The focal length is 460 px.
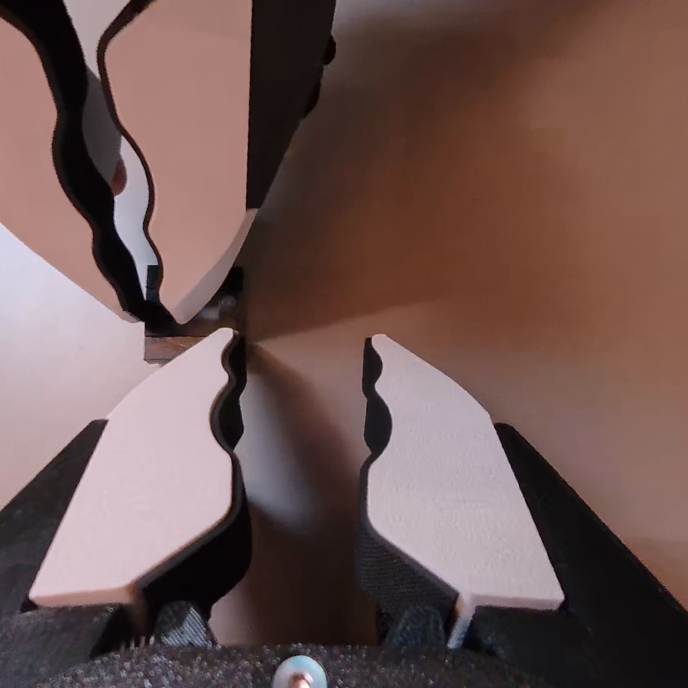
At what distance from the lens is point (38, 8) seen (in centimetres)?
8.4

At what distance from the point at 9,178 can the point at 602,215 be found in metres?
0.175

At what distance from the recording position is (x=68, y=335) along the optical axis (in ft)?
0.497

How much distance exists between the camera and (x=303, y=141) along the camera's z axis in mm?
172

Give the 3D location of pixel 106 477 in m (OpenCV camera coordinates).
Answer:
(-0.041, 0.023, 0.074)

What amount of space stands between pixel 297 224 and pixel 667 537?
0.501 feet

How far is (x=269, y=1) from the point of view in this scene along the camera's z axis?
3.14 inches

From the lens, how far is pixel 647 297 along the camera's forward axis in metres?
0.160

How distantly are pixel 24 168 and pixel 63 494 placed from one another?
2.80 inches

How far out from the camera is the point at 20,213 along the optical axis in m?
0.103

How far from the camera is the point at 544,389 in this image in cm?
15.2

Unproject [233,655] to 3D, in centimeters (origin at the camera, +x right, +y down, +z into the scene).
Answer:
(-1.3, 3.5, 4.8)

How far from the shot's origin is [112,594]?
0.186 ft

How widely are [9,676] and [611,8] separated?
0.254 meters

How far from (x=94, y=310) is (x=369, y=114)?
122 millimetres

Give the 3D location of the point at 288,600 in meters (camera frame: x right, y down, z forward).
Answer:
(-0.018, 0.078, 0.133)

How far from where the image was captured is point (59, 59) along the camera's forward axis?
0.086m
